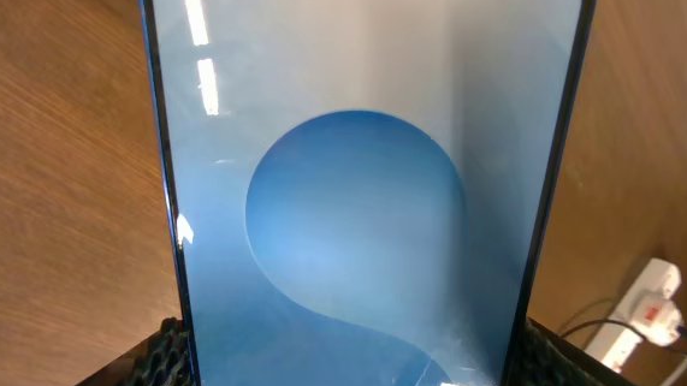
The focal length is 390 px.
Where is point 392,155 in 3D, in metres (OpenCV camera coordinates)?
(0.010, -0.008, 0.080)

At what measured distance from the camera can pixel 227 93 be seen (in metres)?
0.076

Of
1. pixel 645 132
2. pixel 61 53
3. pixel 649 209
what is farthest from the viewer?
pixel 649 209

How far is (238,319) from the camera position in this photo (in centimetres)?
8.7

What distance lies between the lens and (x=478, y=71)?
0.074 m

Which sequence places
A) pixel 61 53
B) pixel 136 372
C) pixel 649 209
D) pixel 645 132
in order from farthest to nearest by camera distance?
pixel 649 209 > pixel 645 132 > pixel 61 53 > pixel 136 372

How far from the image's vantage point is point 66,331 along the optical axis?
23.4 centimetres

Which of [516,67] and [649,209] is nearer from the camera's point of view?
[516,67]

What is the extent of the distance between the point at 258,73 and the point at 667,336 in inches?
24.50

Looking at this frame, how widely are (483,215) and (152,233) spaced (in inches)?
8.58

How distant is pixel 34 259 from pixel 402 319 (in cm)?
22.6

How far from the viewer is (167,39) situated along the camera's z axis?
0.073 meters

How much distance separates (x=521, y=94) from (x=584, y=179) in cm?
41.1

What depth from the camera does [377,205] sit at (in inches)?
3.26

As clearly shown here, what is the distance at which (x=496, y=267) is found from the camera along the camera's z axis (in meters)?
0.085

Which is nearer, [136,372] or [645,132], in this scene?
[136,372]

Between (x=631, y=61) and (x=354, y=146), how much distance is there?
0.460 meters

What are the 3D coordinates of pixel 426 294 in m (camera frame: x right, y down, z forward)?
(0.019, 0.023, 0.086)

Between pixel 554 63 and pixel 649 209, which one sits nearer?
pixel 554 63

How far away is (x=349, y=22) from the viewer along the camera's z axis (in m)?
0.073

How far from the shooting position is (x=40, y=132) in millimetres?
207

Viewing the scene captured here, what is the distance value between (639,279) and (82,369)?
2.086 ft

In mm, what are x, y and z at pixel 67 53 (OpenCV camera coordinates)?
(-141, -72, 204)
